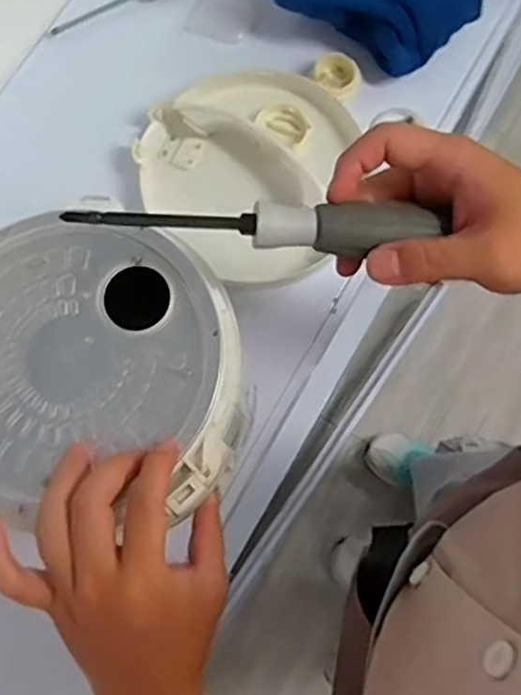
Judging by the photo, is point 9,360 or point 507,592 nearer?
point 507,592

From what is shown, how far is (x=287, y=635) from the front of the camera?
142.9cm

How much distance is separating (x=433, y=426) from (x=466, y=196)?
1.162 m

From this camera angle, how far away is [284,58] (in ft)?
2.300

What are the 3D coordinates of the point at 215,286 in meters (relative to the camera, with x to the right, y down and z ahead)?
(-0.028, -0.039, 0.441)

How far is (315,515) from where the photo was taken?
1513mm

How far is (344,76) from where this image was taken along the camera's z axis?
0.671m

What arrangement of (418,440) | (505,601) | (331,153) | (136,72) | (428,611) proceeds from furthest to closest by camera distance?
(418,440)
(136,72)
(331,153)
(428,611)
(505,601)

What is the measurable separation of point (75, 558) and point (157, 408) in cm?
9.5

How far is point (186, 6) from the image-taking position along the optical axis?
704 mm

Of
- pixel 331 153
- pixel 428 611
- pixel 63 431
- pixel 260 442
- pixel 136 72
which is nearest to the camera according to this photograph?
pixel 428 611

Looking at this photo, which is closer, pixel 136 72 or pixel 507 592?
pixel 507 592

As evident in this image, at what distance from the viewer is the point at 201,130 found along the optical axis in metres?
0.640

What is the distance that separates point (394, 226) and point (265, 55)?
42.3cm

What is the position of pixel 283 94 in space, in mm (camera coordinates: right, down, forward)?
(22, -242, 663)

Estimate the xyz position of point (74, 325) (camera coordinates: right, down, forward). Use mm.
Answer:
(-115, -14, 437)

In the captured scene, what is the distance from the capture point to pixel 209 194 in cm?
65.9

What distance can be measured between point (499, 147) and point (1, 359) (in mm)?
1562

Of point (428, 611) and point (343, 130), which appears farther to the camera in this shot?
point (343, 130)

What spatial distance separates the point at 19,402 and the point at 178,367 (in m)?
0.098

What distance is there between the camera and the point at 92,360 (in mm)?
434

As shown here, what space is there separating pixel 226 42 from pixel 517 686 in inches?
25.03

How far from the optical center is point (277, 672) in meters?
1.400
